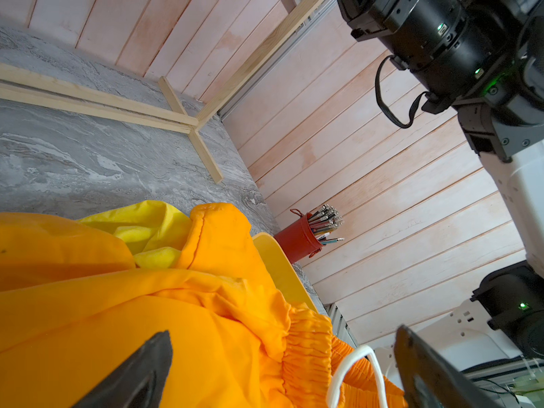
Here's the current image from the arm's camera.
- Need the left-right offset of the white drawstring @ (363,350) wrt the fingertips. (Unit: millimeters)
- Should be 69 millimeters right.
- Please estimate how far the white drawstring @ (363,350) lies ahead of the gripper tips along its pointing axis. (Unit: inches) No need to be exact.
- Still 2 inches.
